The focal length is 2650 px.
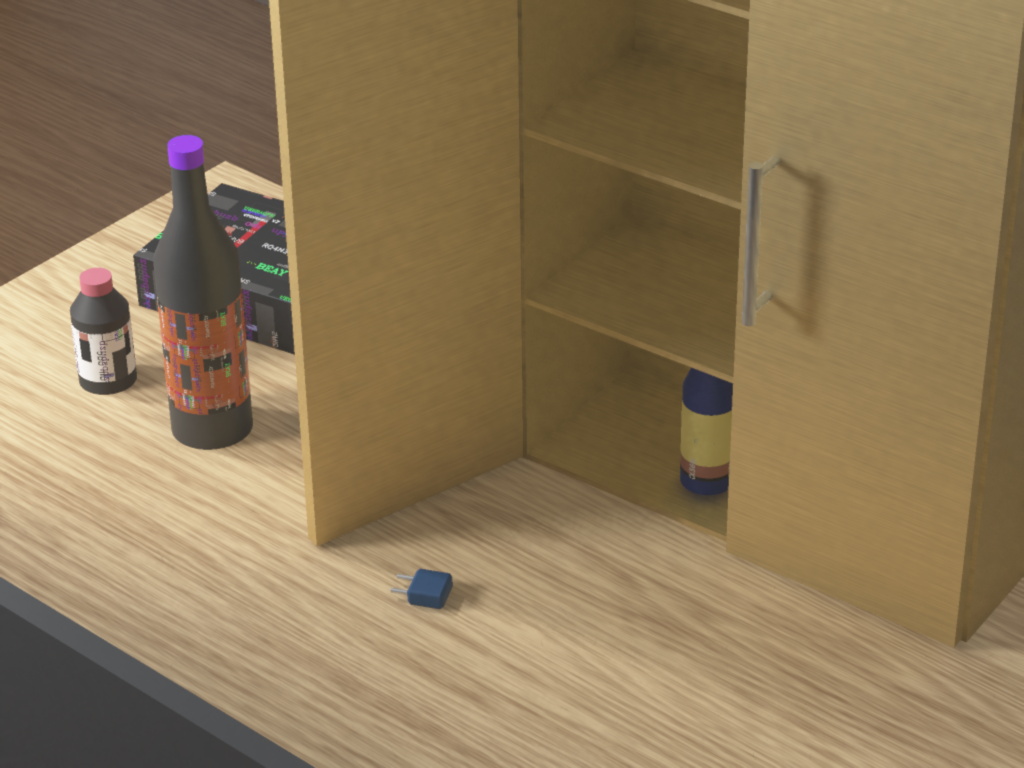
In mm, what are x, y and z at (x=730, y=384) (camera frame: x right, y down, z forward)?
(190, 0, 2298)

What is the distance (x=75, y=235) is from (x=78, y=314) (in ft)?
4.999

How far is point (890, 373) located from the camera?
82.01 inches

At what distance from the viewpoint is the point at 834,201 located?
2.032 meters

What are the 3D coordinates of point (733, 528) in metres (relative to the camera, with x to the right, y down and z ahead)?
(0.190, 0.124, 2.273)

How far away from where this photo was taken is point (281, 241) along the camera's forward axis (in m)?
2.605

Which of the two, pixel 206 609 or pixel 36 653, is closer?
pixel 36 653

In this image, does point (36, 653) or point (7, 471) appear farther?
point (7, 471)

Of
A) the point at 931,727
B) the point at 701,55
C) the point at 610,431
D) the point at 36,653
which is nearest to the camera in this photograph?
the point at 36,653

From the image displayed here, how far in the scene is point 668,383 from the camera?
2.494 meters

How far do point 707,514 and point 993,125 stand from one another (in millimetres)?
546

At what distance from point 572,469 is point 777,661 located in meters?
0.304

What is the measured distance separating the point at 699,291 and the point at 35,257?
1816 millimetres

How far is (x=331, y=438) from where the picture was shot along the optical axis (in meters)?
2.254

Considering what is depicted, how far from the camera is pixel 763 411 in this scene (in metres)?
2.185

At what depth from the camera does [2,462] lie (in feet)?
7.928

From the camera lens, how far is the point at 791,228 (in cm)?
207.1
